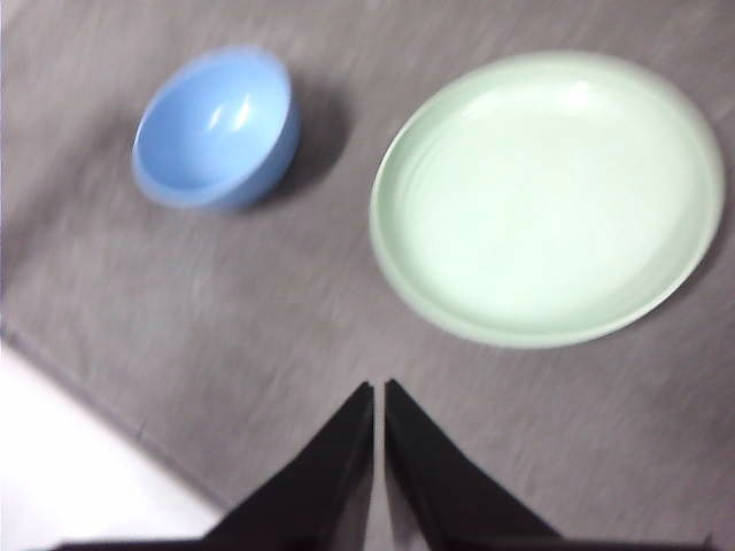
> Estimate depth: the spot at (614,40). Answer in inches.
The spot at (614,40) sits 14.2 inches from the camera.
> Estimate depth: the spot at (24,215). Answer in inches.
The camera depth at the spot at (24,215) is 19.9 inches.
> Which of the spot at (203,325) and the spot at (426,387) is at the front, depth-wise?
Of the spot at (203,325) and the spot at (426,387), the camera is closer to the spot at (426,387).
> Which is farther out, the spot at (526,53) or the spot at (644,164)?
Between the spot at (526,53) and the spot at (644,164), the one lying at greater depth is the spot at (526,53).
> Tell me the distance between the spot at (614,40) and the spot at (215,224). Answer in inches.
Between the spot at (614,40) and the spot at (215,224), the distance is 12.8 inches.
> Straight-line distance, the spot at (526,53) to the spot at (426,387)? Answer in inches.
As the crow flies, the spot at (526,53) to the spot at (426,387) is 10.0 inches.
> Camera-to-spot at (215,224) range? Answer in inches.
From the viewpoint of this photo, the spot at (215,224) is 16.6 inches away.
